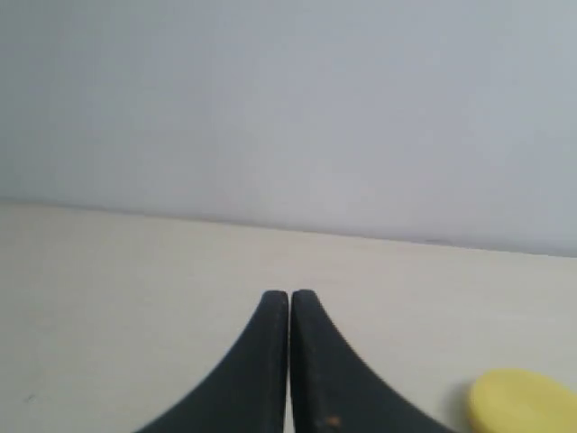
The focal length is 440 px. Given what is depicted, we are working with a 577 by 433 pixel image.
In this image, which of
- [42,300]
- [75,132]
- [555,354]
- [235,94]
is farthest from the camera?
[75,132]

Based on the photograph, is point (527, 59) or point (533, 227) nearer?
point (527, 59)

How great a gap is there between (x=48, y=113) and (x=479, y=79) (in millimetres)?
675

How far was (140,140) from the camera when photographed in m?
0.74

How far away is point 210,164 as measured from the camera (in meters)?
0.74

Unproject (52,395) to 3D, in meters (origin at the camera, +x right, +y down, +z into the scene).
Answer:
(-0.218, 0.183, 0.418)

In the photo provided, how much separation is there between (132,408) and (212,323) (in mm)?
129

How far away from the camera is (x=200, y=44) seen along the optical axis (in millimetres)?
657

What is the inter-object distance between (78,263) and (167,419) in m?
0.62

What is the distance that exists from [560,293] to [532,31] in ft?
1.13

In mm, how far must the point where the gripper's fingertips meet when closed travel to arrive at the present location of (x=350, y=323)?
423

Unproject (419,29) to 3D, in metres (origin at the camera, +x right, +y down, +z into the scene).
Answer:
(0.177, -0.226, 0.597)

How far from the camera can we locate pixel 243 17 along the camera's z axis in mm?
630

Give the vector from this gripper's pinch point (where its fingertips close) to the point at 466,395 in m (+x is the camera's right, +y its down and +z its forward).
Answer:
(0.171, 0.155, 0.311)

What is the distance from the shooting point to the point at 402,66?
62.1cm

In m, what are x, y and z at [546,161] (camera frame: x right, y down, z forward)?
(0.373, -0.054, 0.645)

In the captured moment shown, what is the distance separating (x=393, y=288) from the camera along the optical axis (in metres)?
0.59

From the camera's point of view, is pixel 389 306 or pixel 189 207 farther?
pixel 189 207

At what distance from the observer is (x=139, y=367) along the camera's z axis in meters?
0.45

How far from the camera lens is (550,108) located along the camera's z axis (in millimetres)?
613

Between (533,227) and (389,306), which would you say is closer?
(389,306)

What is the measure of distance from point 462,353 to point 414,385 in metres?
0.08

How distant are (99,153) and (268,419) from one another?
2.548ft

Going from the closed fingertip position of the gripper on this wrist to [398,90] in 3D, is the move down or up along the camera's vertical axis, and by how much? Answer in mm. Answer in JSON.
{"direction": "up", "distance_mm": 188}

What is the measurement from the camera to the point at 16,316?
51.8 cm

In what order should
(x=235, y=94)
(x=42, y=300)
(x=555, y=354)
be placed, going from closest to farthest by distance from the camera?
(x=555, y=354)
(x=42, y=300)
(x=235, y=94)

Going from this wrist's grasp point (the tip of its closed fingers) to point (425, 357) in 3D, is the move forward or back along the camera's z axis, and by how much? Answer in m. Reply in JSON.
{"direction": "forward", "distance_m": 0.355}
